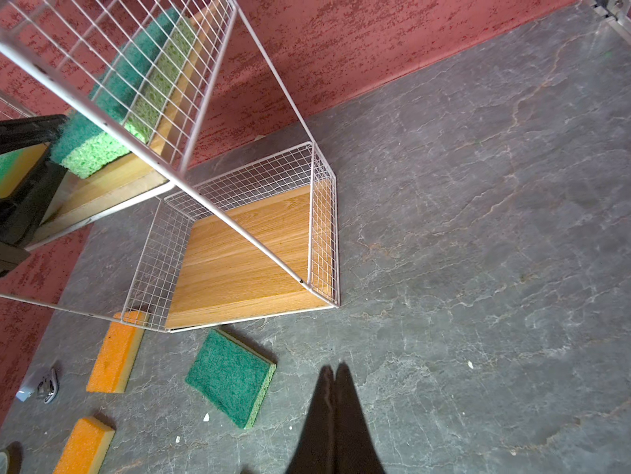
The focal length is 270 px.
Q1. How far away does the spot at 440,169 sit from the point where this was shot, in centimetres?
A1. About 35.3 centimetres from the camera.

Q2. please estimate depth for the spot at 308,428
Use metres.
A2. About 0.068 metres.

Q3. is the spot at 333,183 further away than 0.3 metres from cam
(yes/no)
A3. yes

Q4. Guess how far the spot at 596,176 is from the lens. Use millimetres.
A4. Maybe 265 millimetres.

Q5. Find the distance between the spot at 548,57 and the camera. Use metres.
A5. Roughly 0.347 metres.

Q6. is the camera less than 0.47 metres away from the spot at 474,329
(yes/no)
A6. yes

